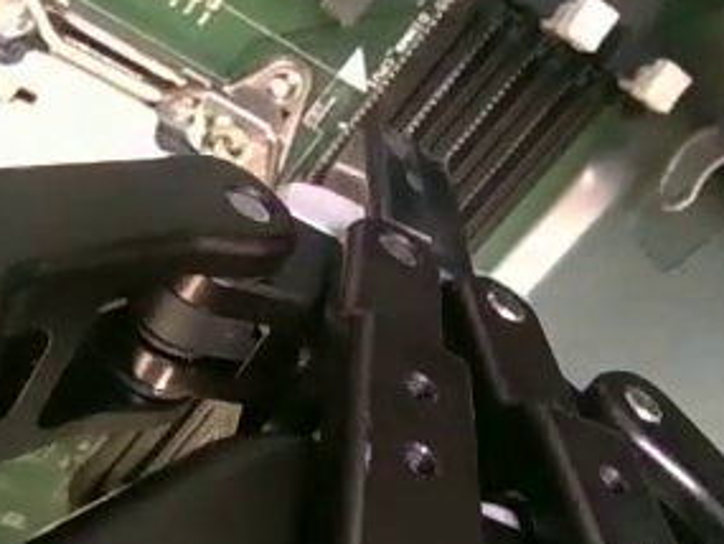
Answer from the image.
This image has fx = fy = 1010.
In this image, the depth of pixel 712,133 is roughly 0.179 m.
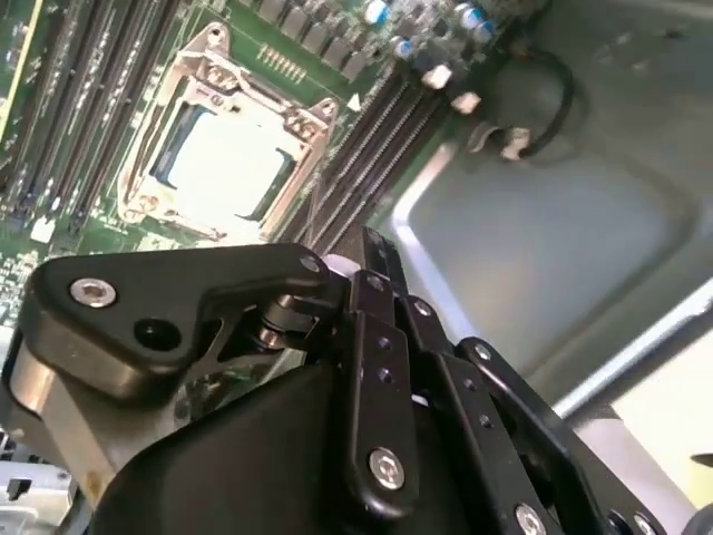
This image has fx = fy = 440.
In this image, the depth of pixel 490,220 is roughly 0.203 m.
